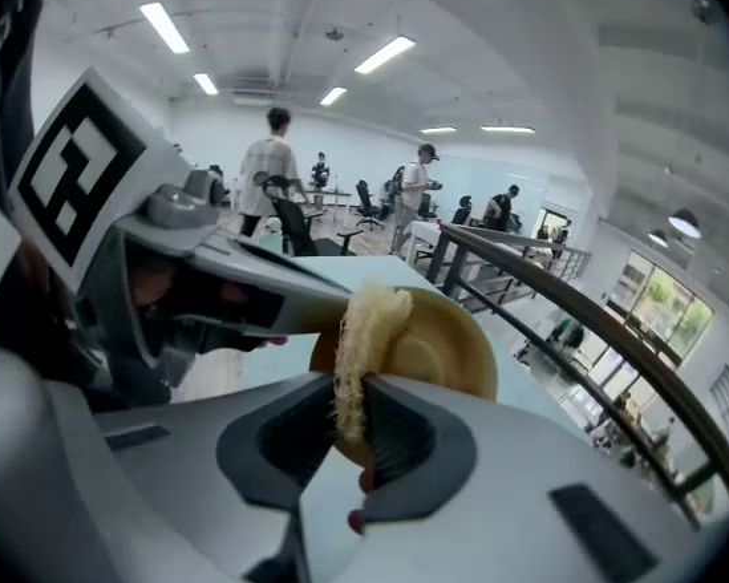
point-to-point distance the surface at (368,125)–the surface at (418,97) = 1.53m.
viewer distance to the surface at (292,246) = 1.56m.
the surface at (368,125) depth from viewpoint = 4.38m.
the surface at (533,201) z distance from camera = 3.63m.
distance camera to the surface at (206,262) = 0.07m.
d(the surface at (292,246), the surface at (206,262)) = 1.62m.
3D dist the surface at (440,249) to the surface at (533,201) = 4.74m.
